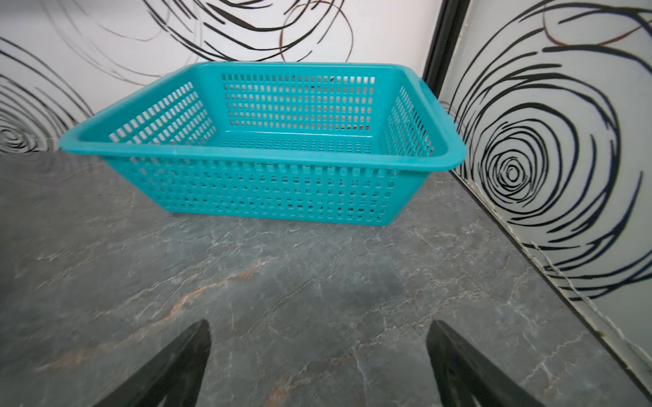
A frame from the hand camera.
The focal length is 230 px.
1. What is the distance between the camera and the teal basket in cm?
17.9
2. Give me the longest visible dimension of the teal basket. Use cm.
34.9
